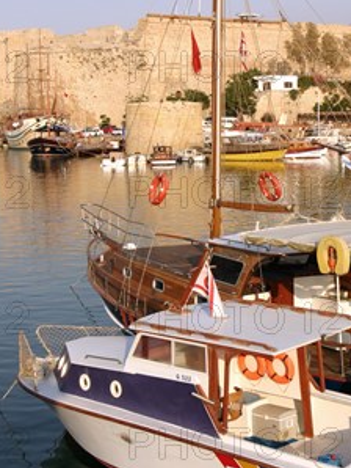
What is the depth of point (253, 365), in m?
11.10
